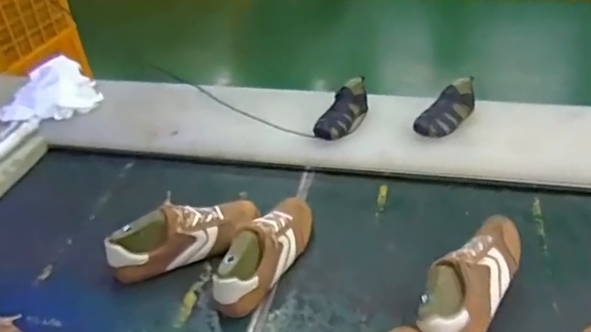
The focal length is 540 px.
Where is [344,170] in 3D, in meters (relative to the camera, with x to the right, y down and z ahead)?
(0.099, 0.010, 1.081)

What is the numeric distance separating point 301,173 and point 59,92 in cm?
60.0

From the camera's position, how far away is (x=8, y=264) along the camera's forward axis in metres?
0.911

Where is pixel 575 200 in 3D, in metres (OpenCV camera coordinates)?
(0.498, 0.062, 0.942)

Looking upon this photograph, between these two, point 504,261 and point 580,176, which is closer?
point 504,261

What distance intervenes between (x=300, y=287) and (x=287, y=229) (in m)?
0.095

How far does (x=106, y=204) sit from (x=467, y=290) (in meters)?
0.686

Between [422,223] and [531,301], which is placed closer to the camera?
[531,301]

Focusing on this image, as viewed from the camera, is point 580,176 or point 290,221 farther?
point 580,176

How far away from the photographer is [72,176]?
114.1 cm

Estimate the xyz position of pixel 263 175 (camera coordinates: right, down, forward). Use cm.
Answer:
(-6.1, 1.9, 109.0)

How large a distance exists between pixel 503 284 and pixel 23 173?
37.06 inches

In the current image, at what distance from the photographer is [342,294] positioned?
826 millimetres

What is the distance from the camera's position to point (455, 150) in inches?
41.18

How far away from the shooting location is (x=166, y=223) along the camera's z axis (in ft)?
2.837

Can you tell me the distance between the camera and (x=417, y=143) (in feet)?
3.527

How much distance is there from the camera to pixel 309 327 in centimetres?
77.5

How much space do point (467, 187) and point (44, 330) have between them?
0.751 meters

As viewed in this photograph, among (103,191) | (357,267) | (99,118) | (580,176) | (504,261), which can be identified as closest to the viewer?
(504,261)

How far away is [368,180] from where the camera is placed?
3.458 feet

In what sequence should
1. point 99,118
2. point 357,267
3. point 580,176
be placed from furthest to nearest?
point 99,118, point 580,176, point 357,267

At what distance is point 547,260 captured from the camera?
85.0 cm

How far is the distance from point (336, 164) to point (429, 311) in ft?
1.454
